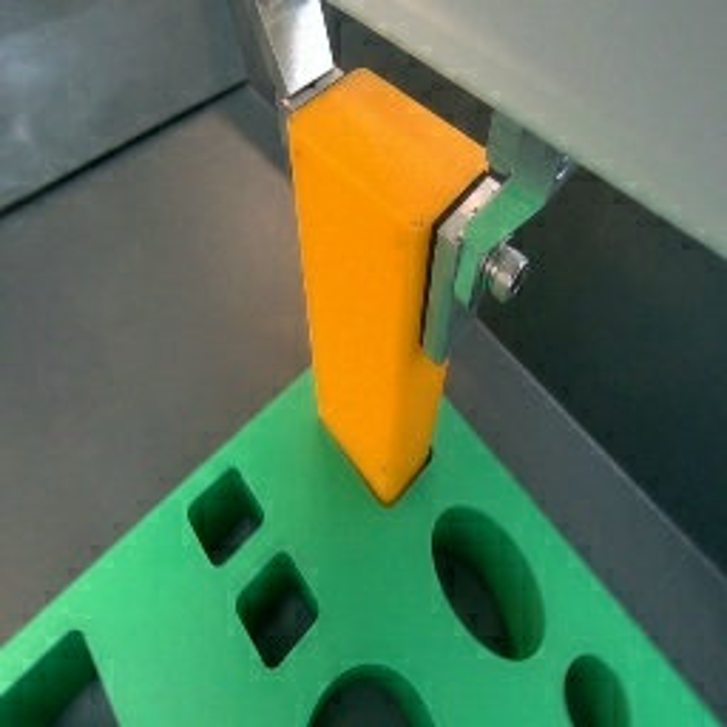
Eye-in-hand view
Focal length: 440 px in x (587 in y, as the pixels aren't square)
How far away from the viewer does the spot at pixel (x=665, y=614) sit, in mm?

Somewhere near 239 millimetres.

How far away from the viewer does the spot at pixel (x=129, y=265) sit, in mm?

Somewhere near 322 millimetres.

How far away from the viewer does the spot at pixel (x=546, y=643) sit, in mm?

Somewhere near 183 millimetres.

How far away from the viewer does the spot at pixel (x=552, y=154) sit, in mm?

Somewhere near 86 millimetres.

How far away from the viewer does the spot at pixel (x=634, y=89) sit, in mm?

Somewhere near 62 millimetres.

